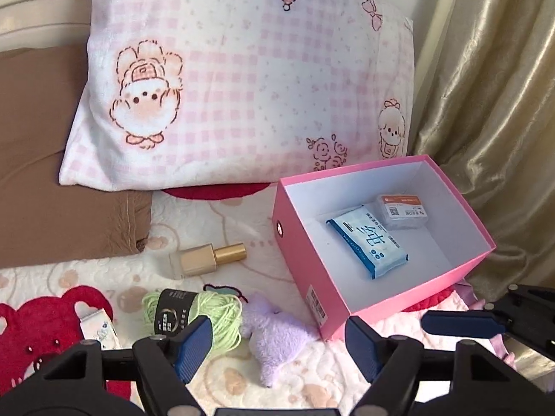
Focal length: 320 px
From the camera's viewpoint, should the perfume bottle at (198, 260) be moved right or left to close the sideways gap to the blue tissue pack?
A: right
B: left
A
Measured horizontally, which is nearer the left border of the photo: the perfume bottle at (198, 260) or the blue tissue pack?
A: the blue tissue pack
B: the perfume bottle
B
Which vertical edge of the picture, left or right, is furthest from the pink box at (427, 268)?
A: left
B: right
A
